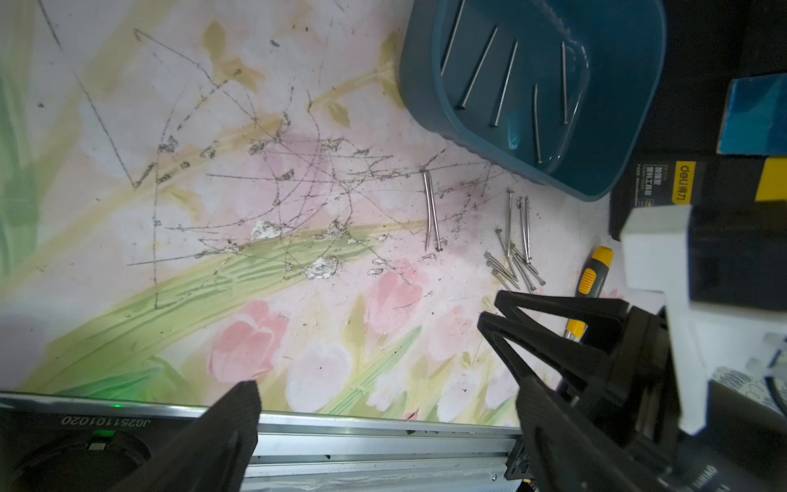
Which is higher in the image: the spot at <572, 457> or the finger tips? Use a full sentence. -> The finger tips are higher in the image.
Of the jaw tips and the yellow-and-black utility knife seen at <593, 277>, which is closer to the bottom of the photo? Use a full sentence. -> The jaw tips are closer to the bottom edge than the yellow-and-black utility knife seen at <593, 277>.
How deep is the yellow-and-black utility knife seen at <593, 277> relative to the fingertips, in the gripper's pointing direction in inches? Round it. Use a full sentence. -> Looking down the gripper's axis, the fingertips are behind the yellow-and-black utility knife seen at <593, 277> by 10 in.
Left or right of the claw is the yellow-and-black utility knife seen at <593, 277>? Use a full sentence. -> With the gripper as reference, the yellow-and-black utility knife seen at <593, 277> sits to the right.
